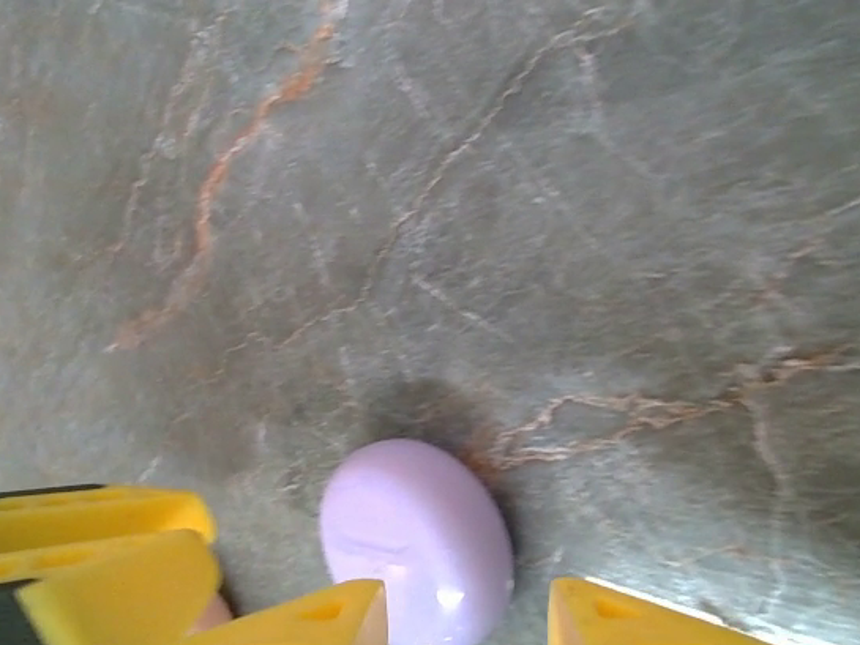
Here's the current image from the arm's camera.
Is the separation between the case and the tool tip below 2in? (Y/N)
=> Y
